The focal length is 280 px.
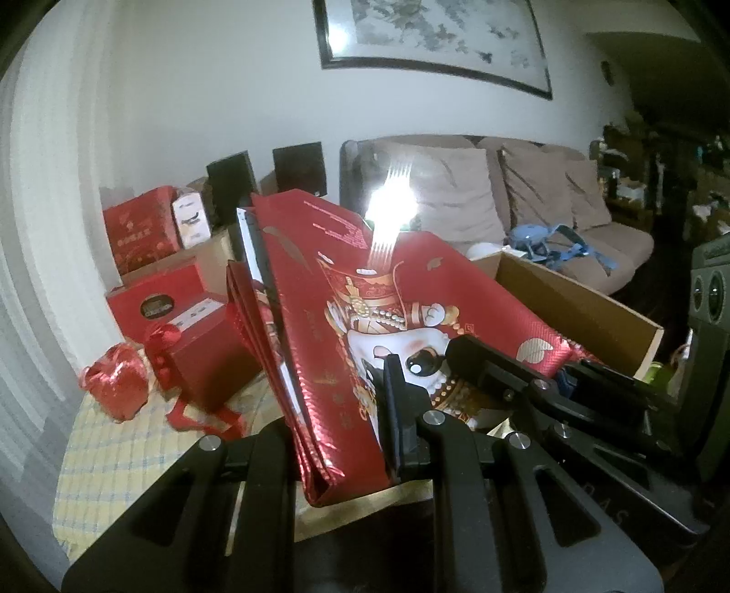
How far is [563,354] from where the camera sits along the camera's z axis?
0.104m

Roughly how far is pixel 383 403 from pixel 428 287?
0.282ft

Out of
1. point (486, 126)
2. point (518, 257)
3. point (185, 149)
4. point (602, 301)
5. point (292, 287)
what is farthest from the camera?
point (486, 126)

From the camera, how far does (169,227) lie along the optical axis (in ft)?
2.212

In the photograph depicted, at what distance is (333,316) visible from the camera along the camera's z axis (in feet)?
0.353

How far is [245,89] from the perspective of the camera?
876 millimetres

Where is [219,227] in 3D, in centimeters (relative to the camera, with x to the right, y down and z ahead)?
(-49.0, -22.7, 85.9)

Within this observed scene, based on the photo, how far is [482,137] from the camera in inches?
48.56

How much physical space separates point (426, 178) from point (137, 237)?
1.023m

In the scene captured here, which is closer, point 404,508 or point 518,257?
point 404,508

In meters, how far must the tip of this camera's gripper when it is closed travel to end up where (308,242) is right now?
0.076

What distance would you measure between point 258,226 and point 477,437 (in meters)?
0.112

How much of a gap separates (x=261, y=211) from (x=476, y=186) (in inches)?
45.99

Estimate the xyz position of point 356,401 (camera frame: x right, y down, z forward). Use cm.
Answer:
(-0.2, 3.4, 8.3)

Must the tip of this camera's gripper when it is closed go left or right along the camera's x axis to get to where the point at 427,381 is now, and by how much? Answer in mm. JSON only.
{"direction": "right", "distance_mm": 30}

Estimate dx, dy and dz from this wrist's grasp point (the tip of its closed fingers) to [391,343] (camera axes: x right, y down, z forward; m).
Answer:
(0.015, -0.009, 0.011)

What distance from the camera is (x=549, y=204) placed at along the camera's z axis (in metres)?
1.189

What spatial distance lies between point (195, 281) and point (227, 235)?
20.1 cm

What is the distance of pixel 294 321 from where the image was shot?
8.4 cm

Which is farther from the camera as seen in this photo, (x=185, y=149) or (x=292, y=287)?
(x=185, y=149)

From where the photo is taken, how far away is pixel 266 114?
3.155 feet

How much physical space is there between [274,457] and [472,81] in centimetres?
177.9

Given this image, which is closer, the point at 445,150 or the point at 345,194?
the point at 445,150

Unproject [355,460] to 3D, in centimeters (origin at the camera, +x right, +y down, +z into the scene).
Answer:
(-0.2, 4.6, 6.8)

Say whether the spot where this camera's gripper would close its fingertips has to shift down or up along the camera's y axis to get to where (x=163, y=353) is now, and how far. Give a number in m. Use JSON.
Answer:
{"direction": "down", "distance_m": 0.035}

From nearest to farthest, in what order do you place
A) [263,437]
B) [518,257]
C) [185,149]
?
1. [263,437]
2. [518,257]
3. [185,149]

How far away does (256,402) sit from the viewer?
30.4 centimetres
